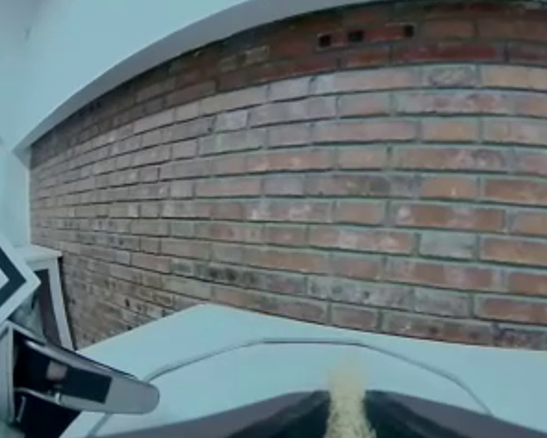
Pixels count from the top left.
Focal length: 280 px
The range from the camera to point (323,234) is 61.3cm.
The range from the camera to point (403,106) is 51.8cm.
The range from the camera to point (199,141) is 82.2cm.
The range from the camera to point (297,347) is 42.4cm.
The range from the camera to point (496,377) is 25.9cm.
